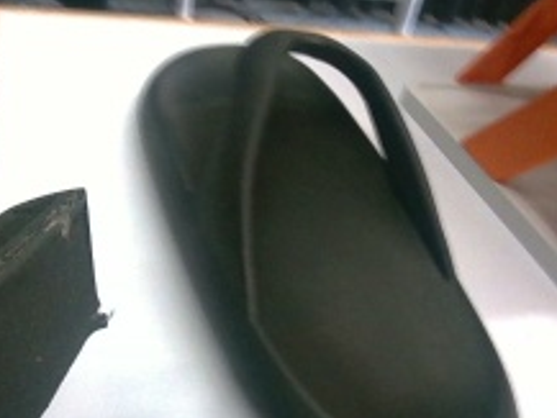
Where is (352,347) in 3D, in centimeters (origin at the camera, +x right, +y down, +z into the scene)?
(2.4, 4.4, 17.9)

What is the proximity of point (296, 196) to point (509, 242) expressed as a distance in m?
0.117

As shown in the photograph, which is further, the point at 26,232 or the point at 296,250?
the point at 296,250

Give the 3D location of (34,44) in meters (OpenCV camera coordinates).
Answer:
(-0.158, -0.106, 0.359)

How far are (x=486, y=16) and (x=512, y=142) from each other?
2319mm

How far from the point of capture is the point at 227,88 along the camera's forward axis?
0.318 metres

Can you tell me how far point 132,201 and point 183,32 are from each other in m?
0.204

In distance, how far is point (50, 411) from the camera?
0.172 meters

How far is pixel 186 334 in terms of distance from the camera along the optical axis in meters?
0.203

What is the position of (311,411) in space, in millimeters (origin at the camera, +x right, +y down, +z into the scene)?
(9, 57, 156)

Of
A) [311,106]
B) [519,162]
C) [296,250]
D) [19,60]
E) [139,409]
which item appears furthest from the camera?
[19,60]

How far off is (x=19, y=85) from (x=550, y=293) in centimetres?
30.0

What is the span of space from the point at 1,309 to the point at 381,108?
8.41 inches

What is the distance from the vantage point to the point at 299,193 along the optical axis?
24.2 cm

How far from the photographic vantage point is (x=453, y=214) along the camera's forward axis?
0.952 ft

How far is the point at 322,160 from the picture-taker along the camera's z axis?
264 mm

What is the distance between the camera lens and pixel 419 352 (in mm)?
182

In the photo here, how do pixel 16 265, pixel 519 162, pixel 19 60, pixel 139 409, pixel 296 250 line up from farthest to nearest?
pixel 19 60, pixel 519 162, pixel 296 250, pixel 139 409, pixel 16 265

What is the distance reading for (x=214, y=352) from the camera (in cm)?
19.9

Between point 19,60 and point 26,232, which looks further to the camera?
point 19,60

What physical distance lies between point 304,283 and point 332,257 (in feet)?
0.063

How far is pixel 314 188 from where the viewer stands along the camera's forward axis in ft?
0.809

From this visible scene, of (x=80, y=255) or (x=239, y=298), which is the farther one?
(x=239, y=298)
